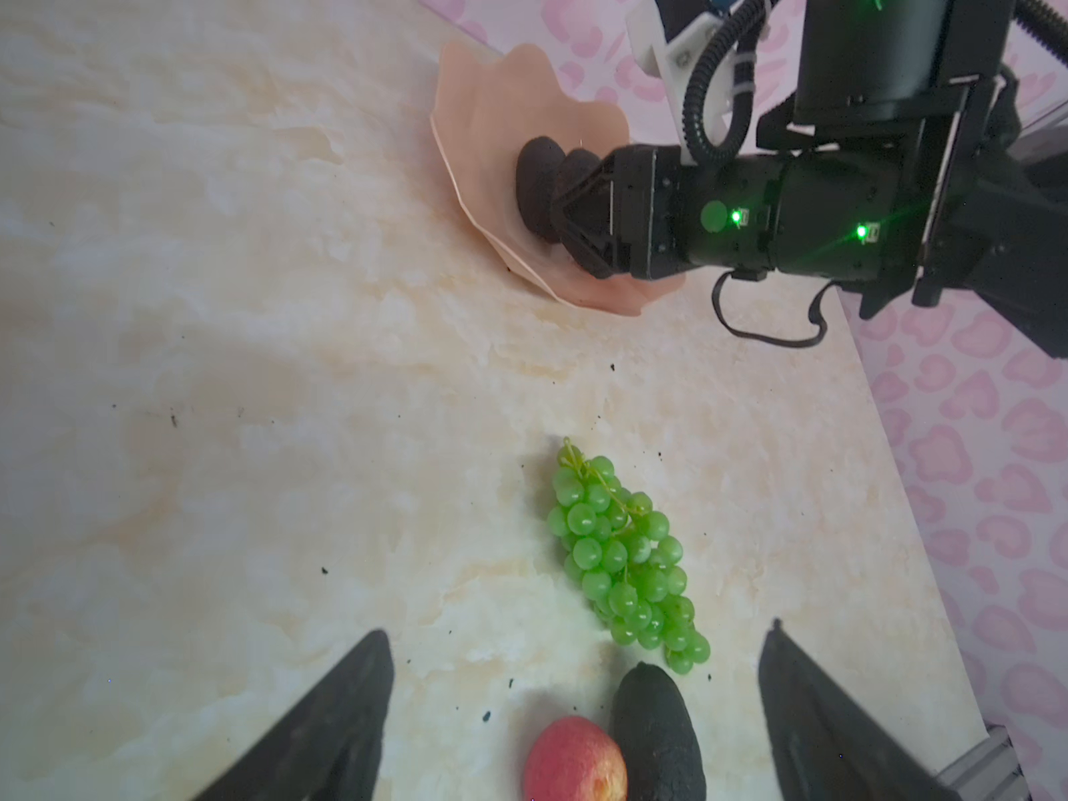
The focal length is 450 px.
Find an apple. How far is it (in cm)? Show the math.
Pixel: (573, 760)
Endpoints: (527, 758), (622, 758)
Apparent size = 622 - 527 = 95 px
Real size ≈ 5.1 cm
Distance = focal length · real size / apparent size = 450 · 5.1 / 95 = 24.2 cm
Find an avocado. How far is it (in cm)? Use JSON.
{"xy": [653, 732], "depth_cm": 26.2}
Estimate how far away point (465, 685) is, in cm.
25.3
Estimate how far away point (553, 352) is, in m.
0.377
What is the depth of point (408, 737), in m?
0.229
